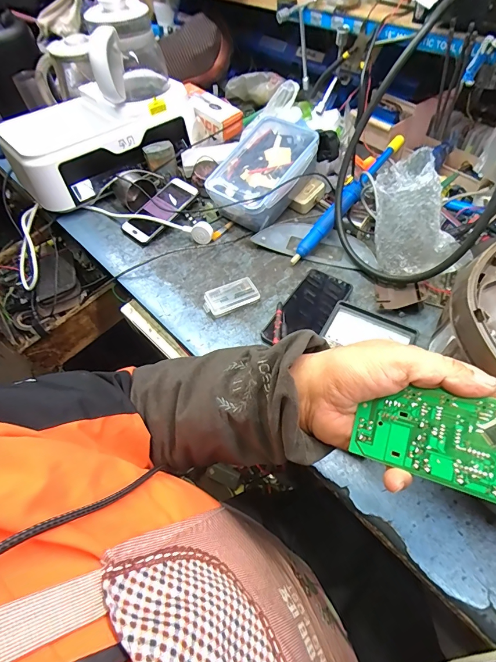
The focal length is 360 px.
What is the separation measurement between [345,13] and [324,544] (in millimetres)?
870

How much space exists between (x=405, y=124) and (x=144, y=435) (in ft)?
2.480

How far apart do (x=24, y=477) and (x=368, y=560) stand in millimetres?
459

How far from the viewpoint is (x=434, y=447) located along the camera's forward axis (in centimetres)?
24.2

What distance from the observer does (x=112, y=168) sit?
715 millimetres

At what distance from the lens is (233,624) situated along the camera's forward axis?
0.214 m

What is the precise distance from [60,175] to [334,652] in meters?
0.787

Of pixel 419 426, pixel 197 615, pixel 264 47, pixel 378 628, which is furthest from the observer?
pixel 264 47

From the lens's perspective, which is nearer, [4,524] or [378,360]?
[4,524]

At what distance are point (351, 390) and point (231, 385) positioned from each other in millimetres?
100

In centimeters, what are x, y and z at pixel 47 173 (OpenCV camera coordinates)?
(-35.9, -28.2, 63.5)

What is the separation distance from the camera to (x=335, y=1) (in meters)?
0.612

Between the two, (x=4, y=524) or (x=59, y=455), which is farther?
(x=59, y=455)

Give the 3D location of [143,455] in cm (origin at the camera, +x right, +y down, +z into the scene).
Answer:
(-9.9, 11.7, 33.9)

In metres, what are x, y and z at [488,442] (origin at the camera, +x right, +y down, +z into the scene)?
(0.154, 0.071, 0.228)

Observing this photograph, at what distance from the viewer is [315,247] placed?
648 mm

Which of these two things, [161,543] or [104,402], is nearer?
[161,543]

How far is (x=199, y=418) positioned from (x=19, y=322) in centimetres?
63.0

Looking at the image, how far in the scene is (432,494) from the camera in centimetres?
39.8

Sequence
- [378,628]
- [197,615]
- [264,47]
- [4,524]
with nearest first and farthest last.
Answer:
[4,524], [197,615], [378,628], [264,47]

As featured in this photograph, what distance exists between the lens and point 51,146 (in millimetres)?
617

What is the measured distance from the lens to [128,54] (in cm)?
62.3

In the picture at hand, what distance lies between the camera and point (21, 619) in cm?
15.6
